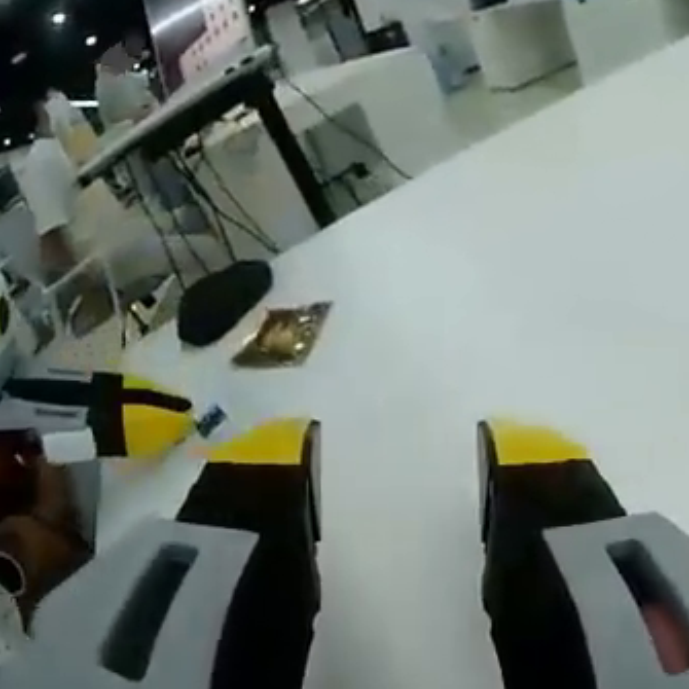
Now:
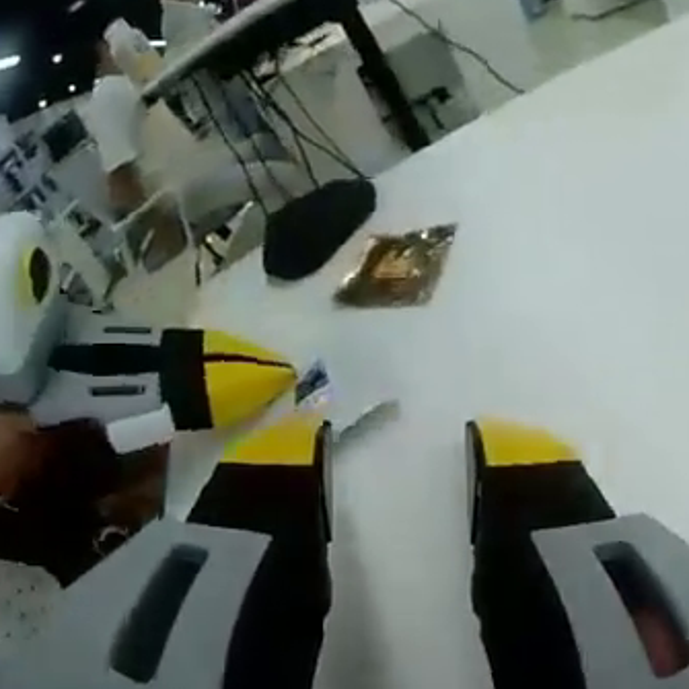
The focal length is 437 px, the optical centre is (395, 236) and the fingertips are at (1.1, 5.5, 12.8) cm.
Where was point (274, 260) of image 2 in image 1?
[187, 328]
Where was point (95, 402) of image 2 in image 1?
[37, 419]
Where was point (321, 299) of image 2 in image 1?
[223, 361]
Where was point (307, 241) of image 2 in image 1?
[214, 313]
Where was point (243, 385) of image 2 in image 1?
[155, 423]
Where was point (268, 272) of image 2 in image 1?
[182, 338]
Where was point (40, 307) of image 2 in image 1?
[2, 337]
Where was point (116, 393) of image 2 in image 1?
[54, 415]
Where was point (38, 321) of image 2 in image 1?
[0, 349]
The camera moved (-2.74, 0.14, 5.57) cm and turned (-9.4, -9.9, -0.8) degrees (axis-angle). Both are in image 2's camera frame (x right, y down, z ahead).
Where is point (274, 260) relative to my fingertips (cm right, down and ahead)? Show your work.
Same point in image 1: (187, 328)
Lens distortion: too large to triangulate
Estimated depth: about 29.4 cm
Right of the camera: about -8.4 cm
Down from the camera: about 1.6 cm
From the fingertips = (right, down, depth) - fingertips = (-8.4, 1.6, 29.4) - (1.1, 5.5, 12.8) = (-9.5, -3.9, 16.6) cm
Between the fingers? no
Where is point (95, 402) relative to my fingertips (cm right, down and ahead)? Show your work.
Same point in image 1: (37, 419)
Lens distortion: too large to triangulate
Estimated depth: about 14.4 cm
Right of the camera: about -12.8 cm
Down from the camera: about 7.1 cm
From the fingertips = (right, down, depth) - fingertips = (-12.8, 7.1, 14.4) - (1.1, 5.5, 12.8) = (-13.9, 1.6, 1.6) cm
Between the fingers? no
